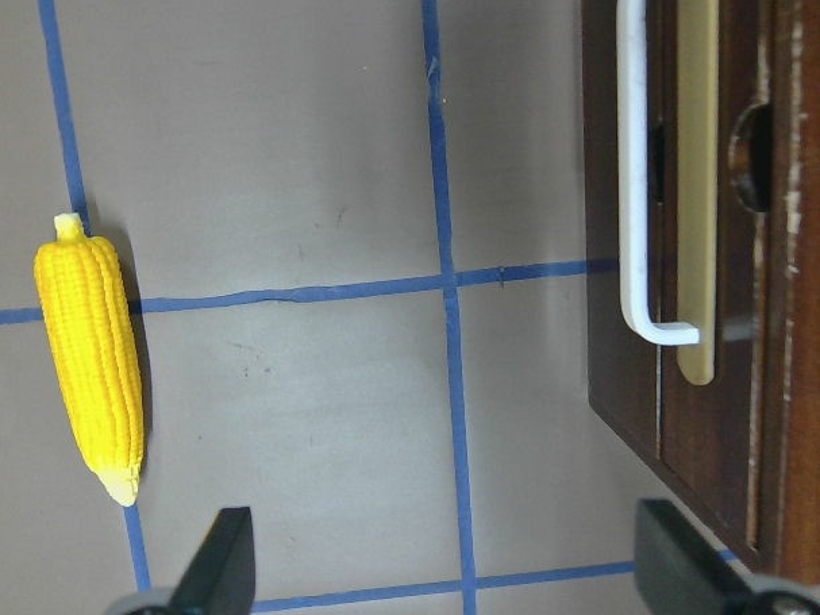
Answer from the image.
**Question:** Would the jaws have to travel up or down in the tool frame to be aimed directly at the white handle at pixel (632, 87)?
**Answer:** It's up in the gripper's frame.

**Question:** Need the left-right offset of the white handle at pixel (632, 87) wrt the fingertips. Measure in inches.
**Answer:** Estimate: 3.5in to the right.

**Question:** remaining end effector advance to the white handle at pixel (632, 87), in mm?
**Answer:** The white handle at pixel (632, 87): 124mm.

